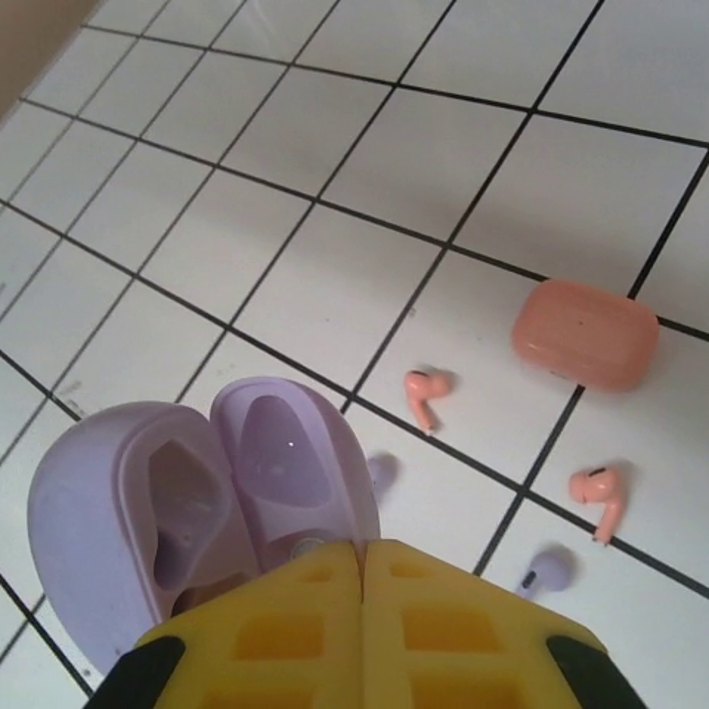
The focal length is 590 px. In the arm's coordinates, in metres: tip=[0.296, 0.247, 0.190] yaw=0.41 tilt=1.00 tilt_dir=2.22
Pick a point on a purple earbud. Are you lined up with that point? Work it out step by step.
Purple earbud: pixel (548, 572)
Going straight down, the gripper lands at: (511, 633)
Offset right in the picture ≈ 0.019 m
Offset up in the picture ≈ 0.022 m
Picture right, in the arm's axes = (cos(yaw), sin(yaw)) = (cos(0.41), sin(0.41)) = (0.917, 0.399)
Picture up, in the arm's axes = (-sin(yaw), cos(yaw)) = (-0.399, 0.917)
Move = offset right × picture right + offset up × picture up = 0.019 × (0.917, 0.399) + 0.022 × (-0.399, 0.917) = (0.009, 0.028) m
Target = tip + move = (0.296, 0.247) + (0.009, 0.028) = (0.305, 0.275) m
Length of the move = √(0.009² + 0.028²) = 0.029 m
Lined up (within 0.02 m)? 0.029 ≥ 0.02, so no
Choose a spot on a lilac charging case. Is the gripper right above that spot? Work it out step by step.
Lilac charging case: pixel (161, 505)
Going straight down, the gripper lands at: (511, 633)
Offset right in the picture ≈ -0.021 m
Offset up in the picture ≈ 0.008 m
Picture right, in the arm's axes = (cos(yaw), sin(yaw)) = (cos(0.41), sin(0.41)) = (0.917, 0.399)
Picture up, in the arm's axes = (-sin(yaw), cos(yaw)) = (-0.399, 0.917)
Move = offset right × picture right + offset up × picture up = -0.021 × (0.917, 0.399) + 0.008 × (-0.399, 0.917) = (-0.022, -0.001) m
Target = tip + move = (0.296, 0.247) + (-0.022, -0.001) = (0.274, 0.246) m
Length of the move = √((-0.022)² + (-0.001)²) = 0.022 m
Lined up (within 0.02 m)? 0.022 ≥ 0.02, so no
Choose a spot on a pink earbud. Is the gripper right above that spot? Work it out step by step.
Pink earbud: pixel (597, 486)
Going straight down, the gripper lands at: (511, 633)
Offset right in the picture ≈ 0.044 m
Offset up in the picture ≈ 0.053 m
Picture right, in the arm's axes = (cos(yaw), sin(yaw)) = (cos(0.41), sin(0.41)) = (0.917, 0.399)
Picture up, in the arm's axes = (-sin(yaw), cos(yaw)) = (-0.399, 0.917)
Move = offset right × picture right + offset up × picture up = 0.044 × (0.917, 0.399) + 0.053 × (-0.399, 0.917) = (0.019, 0.066) m
Target = tip + move = (0.296, 0.247) + (0.019, 0.066) = (0.315, 0.313) m
Length of the move = √(0.019² + 0.066²) = 0.069 m
Lined up (within 0.02 m)? 0.069 ≥ 0.02, so no
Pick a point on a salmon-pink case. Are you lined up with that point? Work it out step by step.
Salmon-pink case: pixel (578, 331)
Going straight down, the gripper lands at: (511, 633)
Offset right in the picture ≈ 0.049 m
Offset up in the picture ≈ 0.120 m
Picture right, in the arm's axes = (cos(yaw), sin(yaw)) = (cos(0.41), sin(0.41)) = (0.917, 0.399)
Picture up, in the arm's axes = (-sin(yaw), cos(yaw)) = (-0.399, 0.917)
Move = offset right × picture right + offset up × picture up = 0.049 × (0.917, 0.399) + 0.120 × (-0.399, 0.917) = (-0.003, 0.130) m
Target = tip + move = (0.296, 0.247) + (-0.003, 0.130) = (0.293, 0.377) m
Length of the move = √((-0.003)² + 0.130²) = 0.130 m
Lined up (within 0.02 m)? 0.130 ≥ 0.02, so no
